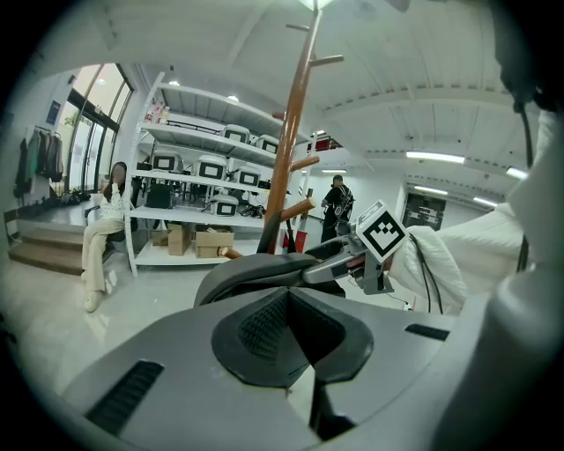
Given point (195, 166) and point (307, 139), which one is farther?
point (307, 139)

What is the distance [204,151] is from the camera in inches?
53.94

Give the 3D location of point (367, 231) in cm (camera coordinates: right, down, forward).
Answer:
(12.1, 1.0, 17.7)

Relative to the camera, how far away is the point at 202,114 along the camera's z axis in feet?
3.845

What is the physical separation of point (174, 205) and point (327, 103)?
111.10 inches

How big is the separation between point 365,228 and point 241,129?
60.66 inches

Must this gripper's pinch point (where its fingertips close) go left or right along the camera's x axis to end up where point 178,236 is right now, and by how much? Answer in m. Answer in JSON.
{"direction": "left", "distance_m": 1.048}

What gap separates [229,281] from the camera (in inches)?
6.15

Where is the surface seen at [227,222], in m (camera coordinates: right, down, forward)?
(-0.575, -0.018, 1.282)

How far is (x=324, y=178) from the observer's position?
17.033ft

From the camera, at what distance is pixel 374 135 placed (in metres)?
2.295

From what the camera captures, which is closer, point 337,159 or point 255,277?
point 255,277

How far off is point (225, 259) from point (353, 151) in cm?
363.1

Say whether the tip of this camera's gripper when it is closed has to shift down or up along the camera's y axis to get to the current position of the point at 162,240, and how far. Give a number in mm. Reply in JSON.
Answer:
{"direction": "down", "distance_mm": 127}

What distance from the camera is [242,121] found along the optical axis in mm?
1312

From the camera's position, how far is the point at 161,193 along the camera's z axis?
1040 mm

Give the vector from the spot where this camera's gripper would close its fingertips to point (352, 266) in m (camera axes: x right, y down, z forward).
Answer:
(0.102, 0.016, 0.090)

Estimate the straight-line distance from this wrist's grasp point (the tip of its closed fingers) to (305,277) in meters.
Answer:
0.105

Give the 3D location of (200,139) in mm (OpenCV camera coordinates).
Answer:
(-807, -812, 1023)

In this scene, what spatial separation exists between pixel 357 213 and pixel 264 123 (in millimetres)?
4085

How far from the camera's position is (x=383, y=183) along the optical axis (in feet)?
11.814

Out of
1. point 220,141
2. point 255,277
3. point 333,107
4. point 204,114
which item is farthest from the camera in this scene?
point 333,107

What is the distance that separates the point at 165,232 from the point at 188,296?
83.9 cm

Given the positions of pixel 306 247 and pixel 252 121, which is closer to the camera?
pixel 252 121

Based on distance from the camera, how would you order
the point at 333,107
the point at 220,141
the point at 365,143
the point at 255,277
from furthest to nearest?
1. the point at 365,143
2. the point at 333,107
3. the point at 220,141
4. the point at 255,277

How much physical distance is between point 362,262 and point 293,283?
11.7cm

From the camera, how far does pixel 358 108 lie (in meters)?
1.523
